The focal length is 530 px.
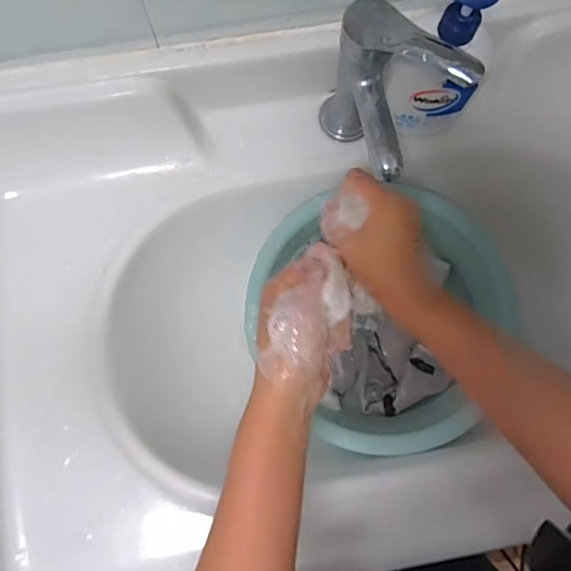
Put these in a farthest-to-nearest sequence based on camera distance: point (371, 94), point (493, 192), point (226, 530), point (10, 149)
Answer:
point (493, 192)
point (10, 149)
point (371, 94)
point (226, 530)

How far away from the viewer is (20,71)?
0.47 metres

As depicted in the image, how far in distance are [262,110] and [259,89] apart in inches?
0.87

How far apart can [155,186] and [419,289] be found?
29.9 centimetres

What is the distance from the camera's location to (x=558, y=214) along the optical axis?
586 mm

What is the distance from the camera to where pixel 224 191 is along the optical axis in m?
0.55

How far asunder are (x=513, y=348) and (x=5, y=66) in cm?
49.1

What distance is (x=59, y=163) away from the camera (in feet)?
1.68

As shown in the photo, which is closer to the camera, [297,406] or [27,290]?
[297,406]

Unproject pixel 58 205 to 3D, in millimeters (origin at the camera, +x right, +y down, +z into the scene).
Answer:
(-226, -80, 516)

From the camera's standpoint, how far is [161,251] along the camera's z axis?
541 millimetres

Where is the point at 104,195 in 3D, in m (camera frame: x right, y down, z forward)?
(-0.183, -0.091, 0.523)

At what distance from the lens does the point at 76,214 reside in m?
0.52

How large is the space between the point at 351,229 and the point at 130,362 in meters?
0.27

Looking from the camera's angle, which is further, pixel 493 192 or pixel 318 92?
pixel 493 192

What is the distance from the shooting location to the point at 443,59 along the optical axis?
376 millimetres

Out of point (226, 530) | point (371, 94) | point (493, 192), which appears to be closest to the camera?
point (226, 530)

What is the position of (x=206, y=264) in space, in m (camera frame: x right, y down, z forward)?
(-0.084, -0.023, 0.556)

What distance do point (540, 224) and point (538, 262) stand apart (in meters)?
0.05

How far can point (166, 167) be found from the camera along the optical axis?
539 millimetres

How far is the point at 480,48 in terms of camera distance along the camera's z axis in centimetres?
44.6

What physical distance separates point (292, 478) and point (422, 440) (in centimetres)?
22.3

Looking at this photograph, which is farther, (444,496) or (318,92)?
(318,92)
